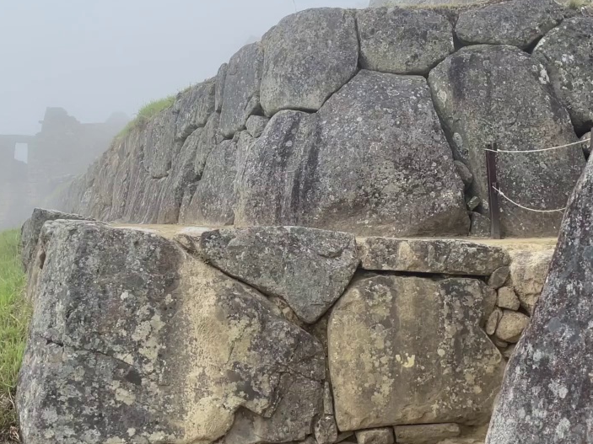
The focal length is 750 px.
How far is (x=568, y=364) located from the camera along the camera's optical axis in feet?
7.30

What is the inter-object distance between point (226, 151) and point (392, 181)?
253 centimetres

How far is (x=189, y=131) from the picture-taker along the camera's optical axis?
9540 mm

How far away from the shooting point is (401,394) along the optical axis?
4.24 meters

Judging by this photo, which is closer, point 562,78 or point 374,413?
point 374,413

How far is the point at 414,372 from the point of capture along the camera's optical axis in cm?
427

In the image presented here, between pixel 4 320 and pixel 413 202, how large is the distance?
3077 mm

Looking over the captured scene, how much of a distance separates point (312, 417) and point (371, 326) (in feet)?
1.97

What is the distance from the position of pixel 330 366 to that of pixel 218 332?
2.22 feet

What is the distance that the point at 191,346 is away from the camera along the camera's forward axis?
13.0 feet

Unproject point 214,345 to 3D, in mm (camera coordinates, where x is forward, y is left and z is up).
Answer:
(4000, 437, -661)

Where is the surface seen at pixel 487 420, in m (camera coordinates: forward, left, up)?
(4.45, -1.12, -1.17)

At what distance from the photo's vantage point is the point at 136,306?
3.89 meters

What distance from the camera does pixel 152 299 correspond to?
393 cm

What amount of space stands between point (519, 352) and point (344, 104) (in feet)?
13.3

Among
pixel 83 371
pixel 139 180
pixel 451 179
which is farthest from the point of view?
pixel 139 180

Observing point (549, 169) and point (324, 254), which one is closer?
point (324, 254)

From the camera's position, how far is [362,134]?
5.98 metres

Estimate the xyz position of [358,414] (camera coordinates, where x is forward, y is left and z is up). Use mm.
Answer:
(4198, -343, -1072)

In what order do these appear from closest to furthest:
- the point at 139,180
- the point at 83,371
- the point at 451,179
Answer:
the point at 83,371 → the point at 451,179 → the point at 139,180

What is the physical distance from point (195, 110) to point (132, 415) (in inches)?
240

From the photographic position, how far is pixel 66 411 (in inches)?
146
